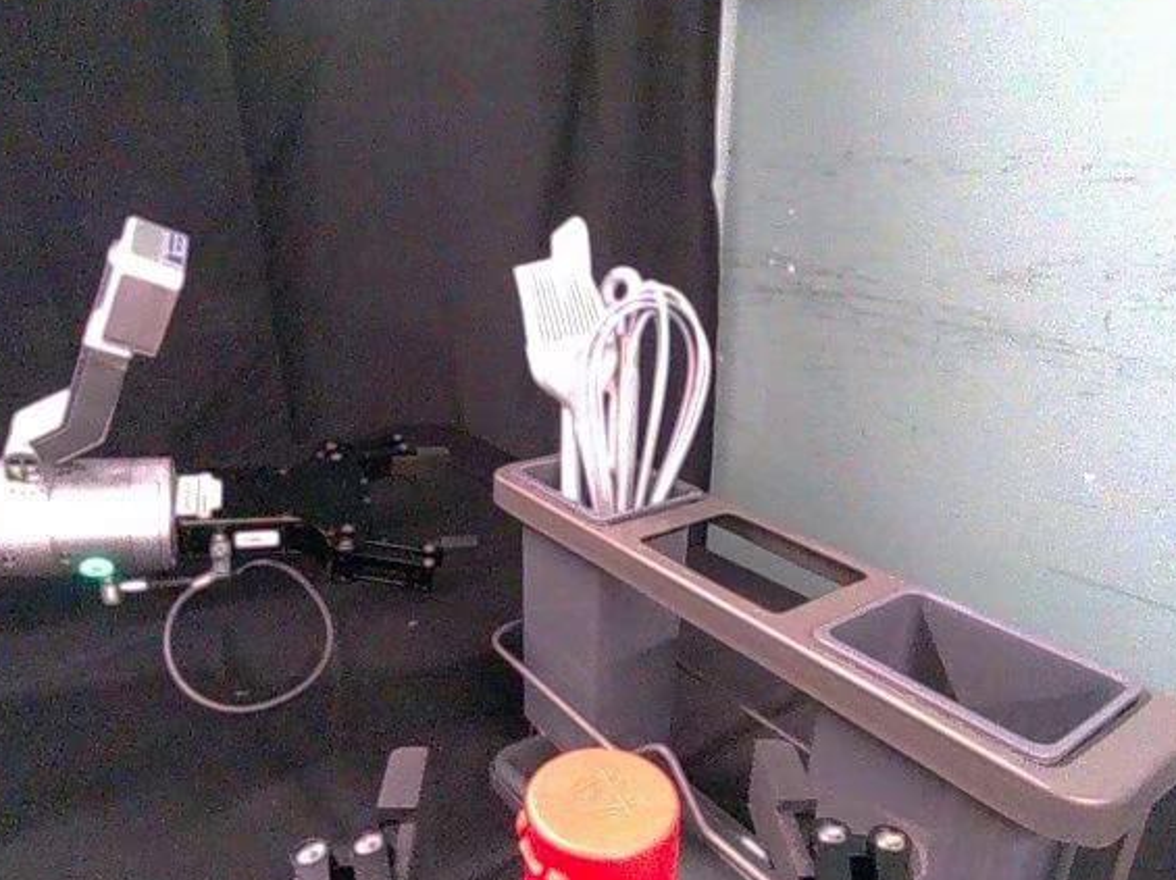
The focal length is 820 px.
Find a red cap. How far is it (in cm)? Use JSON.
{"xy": [602, 851], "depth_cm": 14.0}
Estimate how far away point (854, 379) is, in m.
0.844
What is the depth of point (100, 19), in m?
0.668
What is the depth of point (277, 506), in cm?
42.0
